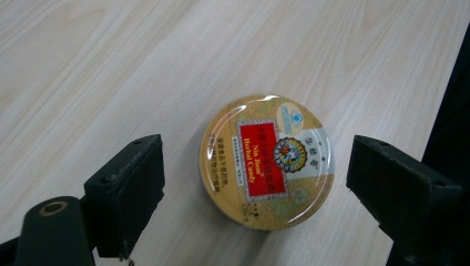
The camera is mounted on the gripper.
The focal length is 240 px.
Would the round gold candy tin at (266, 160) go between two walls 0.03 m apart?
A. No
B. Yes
A
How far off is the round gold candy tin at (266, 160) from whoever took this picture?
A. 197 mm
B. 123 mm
B
